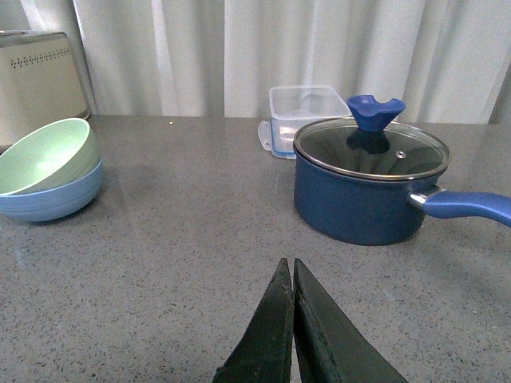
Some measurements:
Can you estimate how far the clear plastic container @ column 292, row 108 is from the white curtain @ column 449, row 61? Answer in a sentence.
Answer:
The actual distance between the white curtain @ column 449, row 61 and the clear plastic container @ column 292, row 108 is close to 32.7 centimeters.
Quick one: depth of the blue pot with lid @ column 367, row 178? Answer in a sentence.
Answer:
Judging by eye, the blue pot with lid @ column 367, row 178 is 28.9 centimeters from the camera.
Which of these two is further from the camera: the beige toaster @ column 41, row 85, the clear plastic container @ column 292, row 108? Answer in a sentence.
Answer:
Ranking the beige toaster @ column 41, row 85 and the clear plastic container @ column 292, row 108 by depth, the farther comes out as the clear plastic container.
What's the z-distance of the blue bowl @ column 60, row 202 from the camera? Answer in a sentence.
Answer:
The photo places the blue bowl @ column 60, row 202 at a depth of 35.3 centimeters.
